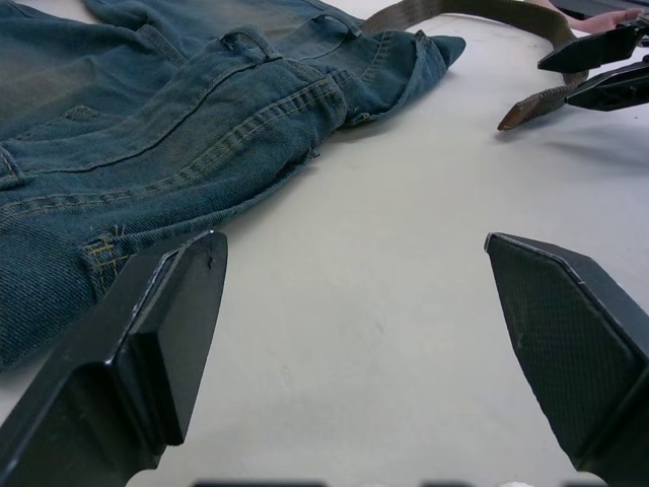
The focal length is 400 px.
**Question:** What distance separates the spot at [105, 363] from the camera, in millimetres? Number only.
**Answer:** 54

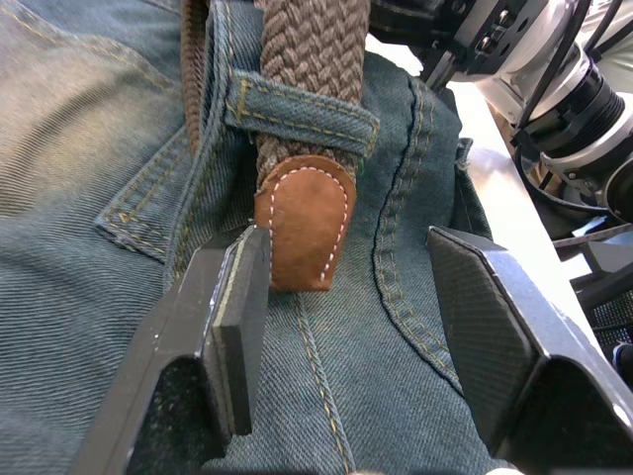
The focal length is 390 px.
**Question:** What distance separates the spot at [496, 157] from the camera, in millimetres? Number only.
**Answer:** 290

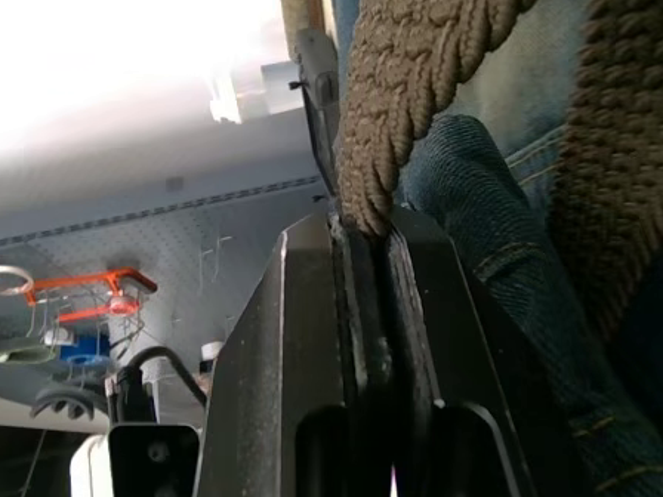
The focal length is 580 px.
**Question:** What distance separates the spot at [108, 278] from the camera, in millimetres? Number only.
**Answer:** 1004

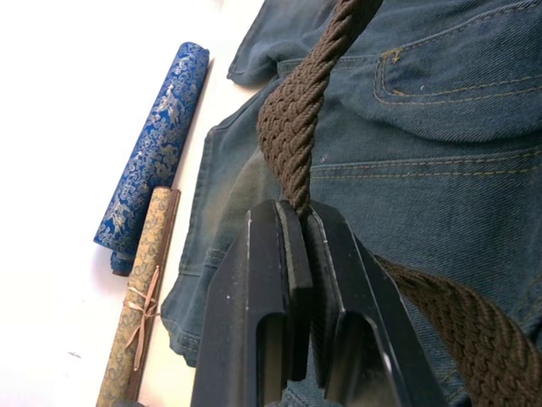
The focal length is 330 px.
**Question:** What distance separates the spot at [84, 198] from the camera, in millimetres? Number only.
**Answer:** 529

